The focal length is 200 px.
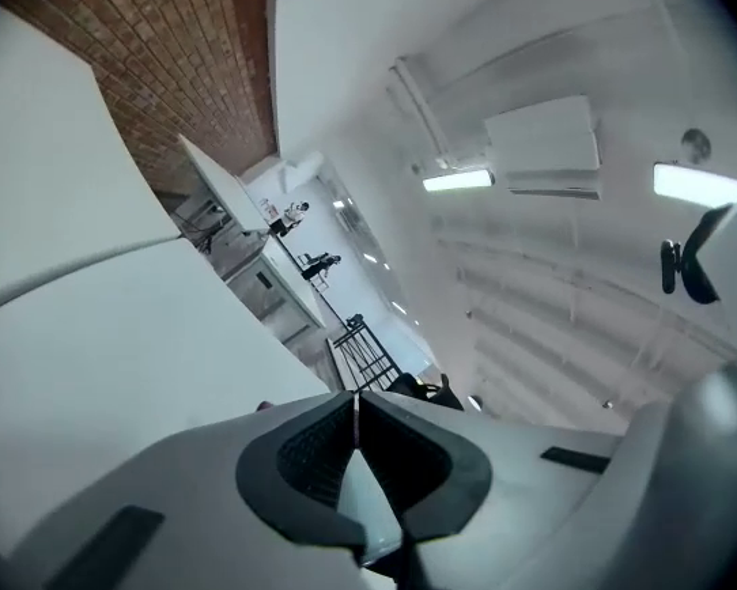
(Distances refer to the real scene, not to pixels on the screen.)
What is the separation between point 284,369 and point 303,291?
96.4 cm

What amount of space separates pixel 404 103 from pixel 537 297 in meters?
3.680

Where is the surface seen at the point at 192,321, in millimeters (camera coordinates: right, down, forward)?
(-279, 43, 263)

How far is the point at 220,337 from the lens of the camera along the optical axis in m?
0.314

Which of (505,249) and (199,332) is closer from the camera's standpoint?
(199,332)

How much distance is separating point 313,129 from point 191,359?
3158 millimetres

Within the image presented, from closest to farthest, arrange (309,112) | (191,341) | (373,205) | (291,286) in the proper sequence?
(191,341) < (291,286) < (309,112) < (373,205)

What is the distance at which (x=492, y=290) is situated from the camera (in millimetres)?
4177

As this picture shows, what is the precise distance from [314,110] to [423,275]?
3690mm

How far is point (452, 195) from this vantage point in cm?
317.2

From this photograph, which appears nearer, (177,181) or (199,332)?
(199,332)

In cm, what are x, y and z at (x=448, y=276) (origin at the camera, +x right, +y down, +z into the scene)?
(191.7, -44.0, 480.6)

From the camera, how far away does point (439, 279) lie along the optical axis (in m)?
4.744

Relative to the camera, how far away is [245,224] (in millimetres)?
910

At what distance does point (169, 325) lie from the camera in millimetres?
212

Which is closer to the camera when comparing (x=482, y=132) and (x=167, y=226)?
(x=167, y=226)

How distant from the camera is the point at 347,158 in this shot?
123.97 inches

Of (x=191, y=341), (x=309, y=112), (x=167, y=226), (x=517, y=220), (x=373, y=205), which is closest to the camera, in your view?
(x=191, y=341)

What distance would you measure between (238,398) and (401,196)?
411.6cm

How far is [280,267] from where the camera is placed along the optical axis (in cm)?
114.9

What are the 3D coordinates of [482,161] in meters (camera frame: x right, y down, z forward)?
(1.108, -1.282, 1.653)

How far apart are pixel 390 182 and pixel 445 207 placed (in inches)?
43.54

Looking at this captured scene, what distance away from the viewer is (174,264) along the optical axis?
0.280 m
